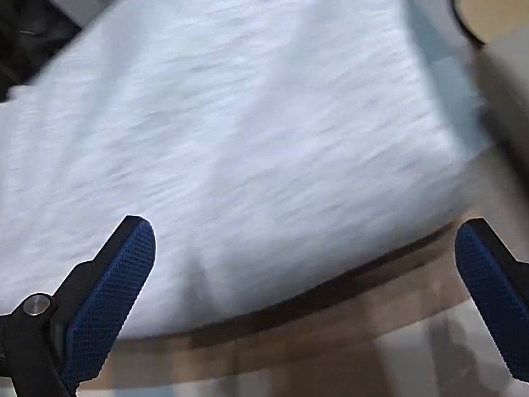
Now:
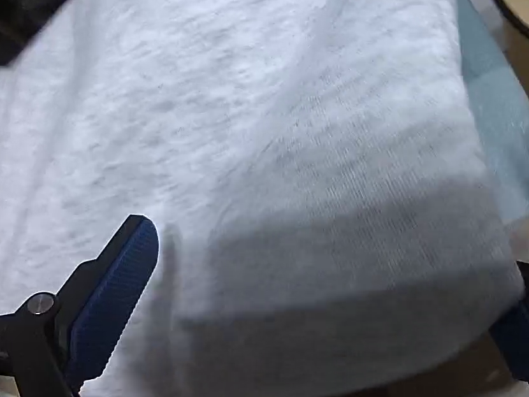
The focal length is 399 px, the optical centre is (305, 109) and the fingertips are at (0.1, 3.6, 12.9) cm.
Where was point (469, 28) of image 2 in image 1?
[433, 51]
